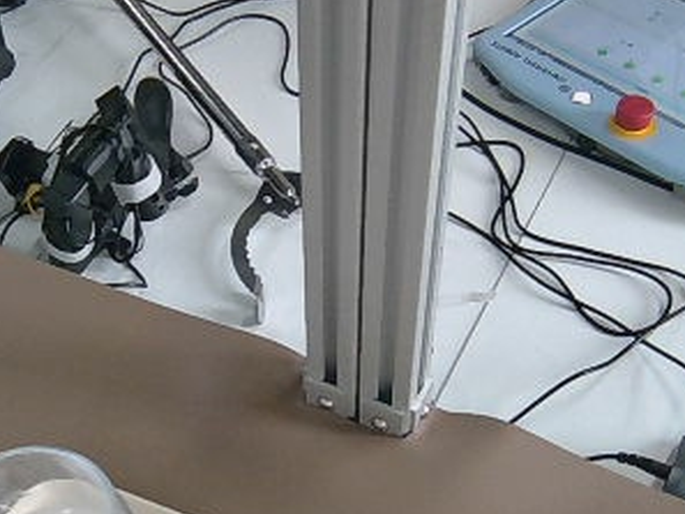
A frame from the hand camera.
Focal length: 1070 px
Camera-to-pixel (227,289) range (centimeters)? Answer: 80.7
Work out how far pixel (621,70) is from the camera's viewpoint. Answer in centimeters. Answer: 94.2
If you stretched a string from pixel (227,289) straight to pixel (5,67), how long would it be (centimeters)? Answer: 26.6
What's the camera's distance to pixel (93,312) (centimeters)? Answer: 65.7
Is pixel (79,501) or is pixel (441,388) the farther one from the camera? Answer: pixel (441,388)
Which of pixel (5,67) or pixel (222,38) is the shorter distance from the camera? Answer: pixel (5,67)
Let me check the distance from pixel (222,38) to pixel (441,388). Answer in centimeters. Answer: 46.0
